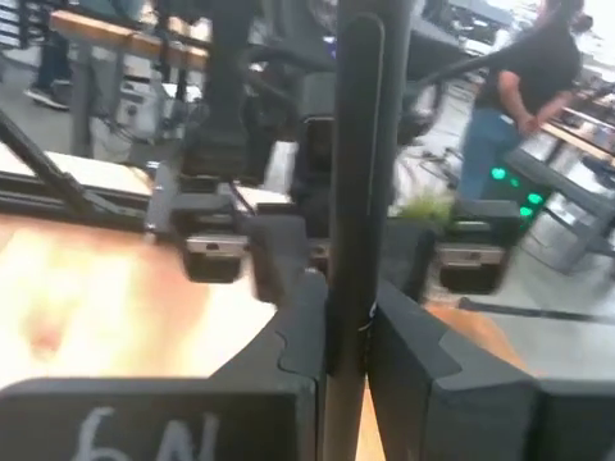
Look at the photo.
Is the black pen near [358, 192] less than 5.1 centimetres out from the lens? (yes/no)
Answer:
no
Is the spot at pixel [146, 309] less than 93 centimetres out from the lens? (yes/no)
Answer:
yes
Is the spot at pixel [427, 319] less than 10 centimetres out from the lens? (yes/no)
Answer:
yes
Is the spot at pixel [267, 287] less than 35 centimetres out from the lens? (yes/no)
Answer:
yes
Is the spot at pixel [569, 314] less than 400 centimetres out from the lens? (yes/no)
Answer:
yes
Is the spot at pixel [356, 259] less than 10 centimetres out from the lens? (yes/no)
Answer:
yes
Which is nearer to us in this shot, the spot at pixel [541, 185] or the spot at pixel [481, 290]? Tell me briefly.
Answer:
It looks like the spot at pixel [481, 290] is nearer.
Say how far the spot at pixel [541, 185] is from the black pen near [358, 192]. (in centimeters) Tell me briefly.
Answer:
About 352.6 centimetres, straight-line.
